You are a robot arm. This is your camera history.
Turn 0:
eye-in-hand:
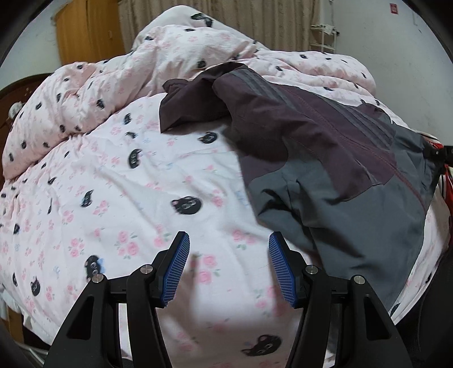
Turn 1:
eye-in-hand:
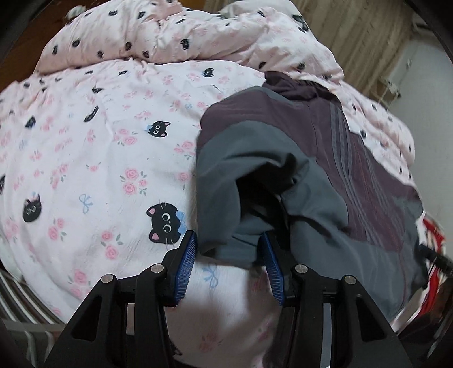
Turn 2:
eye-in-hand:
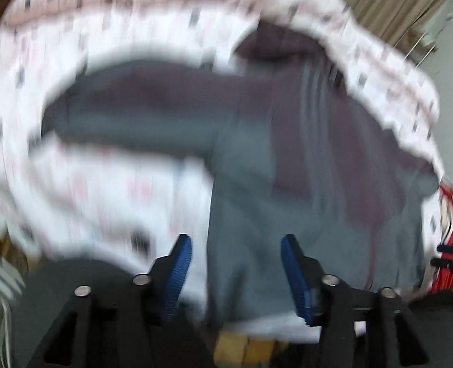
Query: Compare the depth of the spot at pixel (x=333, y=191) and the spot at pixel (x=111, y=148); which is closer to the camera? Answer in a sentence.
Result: Comparing the spot at pixel (x=333, y=191) with the spot at pixel (x=111, y=148), the nearer to the camera is the spot at pixel (x=111, y=148).
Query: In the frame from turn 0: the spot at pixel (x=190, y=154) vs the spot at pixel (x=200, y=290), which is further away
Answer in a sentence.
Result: Comparing the spot at pixel (x=200, y=290) and the spot at pixel (x=190, y=154), the more distant object is the spot at pixel (x=190, y=154).
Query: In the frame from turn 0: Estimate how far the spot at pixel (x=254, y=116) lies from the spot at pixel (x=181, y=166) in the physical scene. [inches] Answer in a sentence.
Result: distance from the spot at pixel (x=181, y=166) to the spot at pixel (x=254, y=116) is roughly 4.3 inches
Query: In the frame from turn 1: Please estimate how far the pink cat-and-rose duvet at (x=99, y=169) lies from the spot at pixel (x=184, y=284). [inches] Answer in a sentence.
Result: The straight-line distance between the pink cat-and-rose duvet at (x=99, y=169) and the spot at pixel (x=184, y=284) is 5.0 inches.
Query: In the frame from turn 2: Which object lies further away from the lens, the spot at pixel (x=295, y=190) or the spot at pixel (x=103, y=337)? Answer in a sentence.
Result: In terms of distance to the camera, between the spot at pixel (x=295, y=190) and the spot at pixel (x=103, y=337) the larger belongs to the spot at pixel (x=295, y=190).
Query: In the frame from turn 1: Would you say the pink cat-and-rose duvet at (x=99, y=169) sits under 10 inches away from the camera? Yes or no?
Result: Yes.
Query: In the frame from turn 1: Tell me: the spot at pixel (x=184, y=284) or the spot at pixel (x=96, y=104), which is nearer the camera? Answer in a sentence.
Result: Of the spot at pixel (x=184, y=284) and the spot at pixel (x=96, y=104), the shallower in depth is the spot at pixel (x=184, y=284).
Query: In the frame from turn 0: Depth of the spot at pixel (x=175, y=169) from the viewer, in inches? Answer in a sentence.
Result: The distance from the camera to the spot at pixel (x=175, y=169) is 8.3 inches.
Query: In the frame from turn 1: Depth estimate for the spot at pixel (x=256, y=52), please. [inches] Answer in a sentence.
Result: Judging by eye, the spot at pixel (x=256, y=52) is 13.5 inches from the camera.
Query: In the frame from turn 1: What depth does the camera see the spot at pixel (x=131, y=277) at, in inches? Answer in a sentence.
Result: The spot at pixel (x=131, y=277) lies at roughly 2.7 inches from the camera.
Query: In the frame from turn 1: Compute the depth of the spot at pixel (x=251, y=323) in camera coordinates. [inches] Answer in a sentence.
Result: In camera coordinates, the spot at pixel (x=251, y=323) has a depth of 3.7 inches.
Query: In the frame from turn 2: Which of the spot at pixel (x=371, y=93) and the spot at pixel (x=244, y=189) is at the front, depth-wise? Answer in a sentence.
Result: The nearer to the camera, of the spot at pixel (x=371, y=93) and the spot at pixel (x=244, y=189), is the spot at pixel (x=244, y=189).
